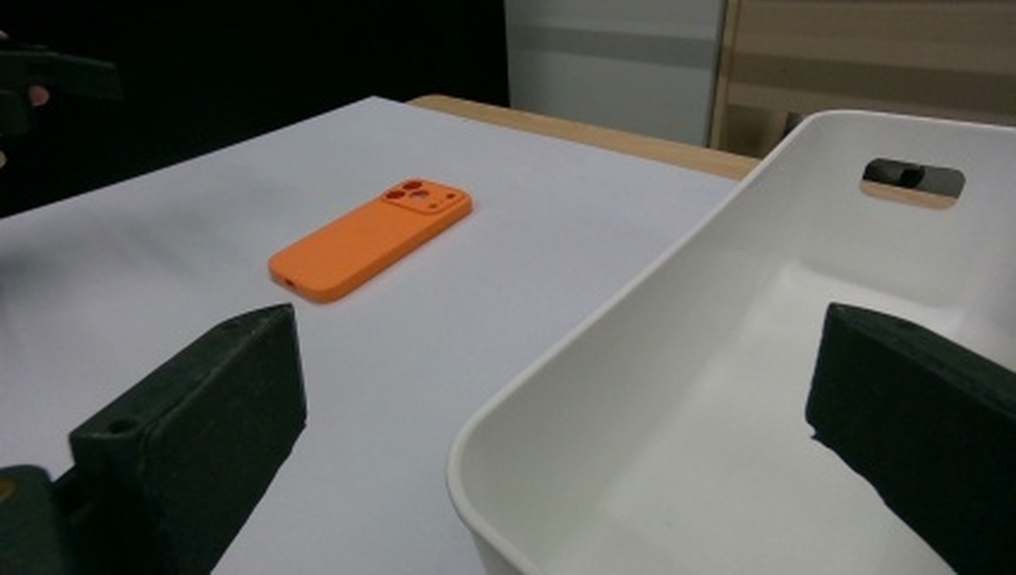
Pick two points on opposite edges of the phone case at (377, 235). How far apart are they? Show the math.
True size ≈ 14.9 cm
Edge pixels: (288, 286), (459, 189)
Size in pixels = √((459 - 288)² + (286 - 189)²) = 197 px
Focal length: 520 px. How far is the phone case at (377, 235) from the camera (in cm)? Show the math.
Distance from the camera = focal length × true size / size in pixels = 520 × 14.9 / 197 = 39.3 cm
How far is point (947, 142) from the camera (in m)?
0.24
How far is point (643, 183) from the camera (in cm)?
42.4
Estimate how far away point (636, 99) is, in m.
1.54
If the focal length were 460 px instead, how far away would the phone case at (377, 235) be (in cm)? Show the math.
Distance from the camera = focal length × true size / size in pixels = 460 × 14.9 / 197 = 34.8 cm
